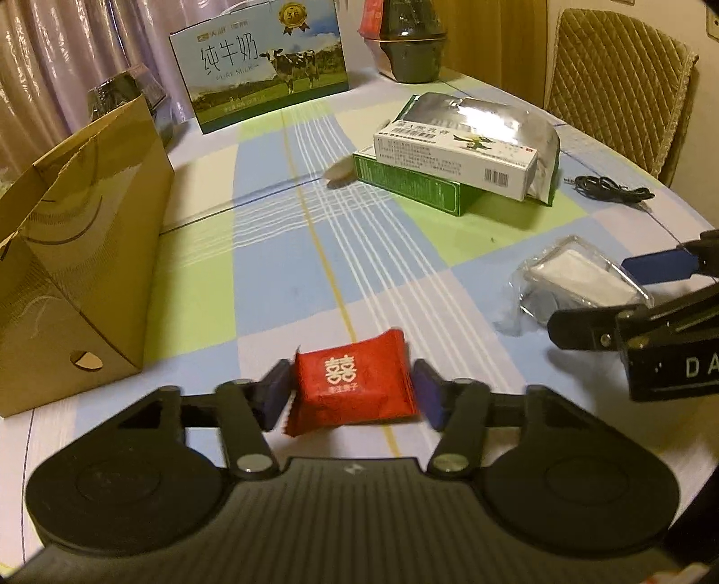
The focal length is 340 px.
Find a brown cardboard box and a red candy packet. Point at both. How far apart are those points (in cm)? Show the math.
Brown cardboard box: at (81, 219), depth: about 16.0 cm
Red candy packet: at (360, 382), depth: about 14.2 cm
Offset across the image: about 19.8 cm
Depth offset = 16.0 - 14.2 = 1.8 cm
Distance = sqrt(offset across the image^2 + depth offset^2) = sqrt(19.8^2 + 1.8^2) = 19.9 cm
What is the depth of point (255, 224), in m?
0.29
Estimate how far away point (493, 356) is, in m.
0.17
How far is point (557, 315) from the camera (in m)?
0.13
